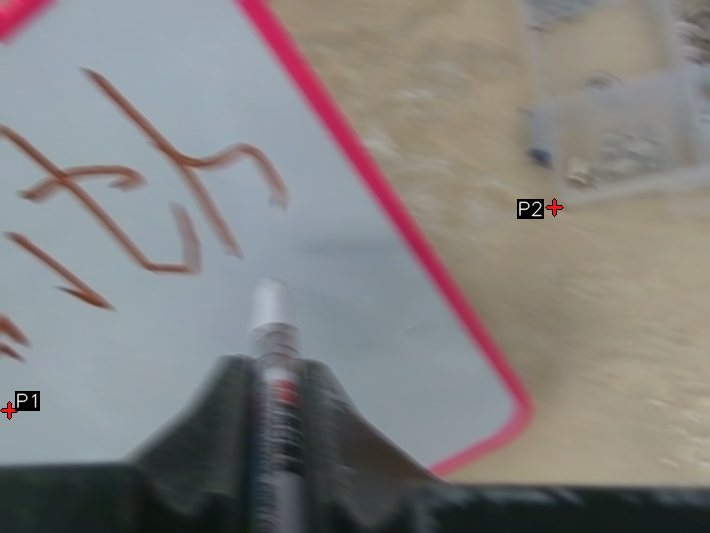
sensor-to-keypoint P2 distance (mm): 354
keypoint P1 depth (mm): 233
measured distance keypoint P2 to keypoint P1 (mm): 278
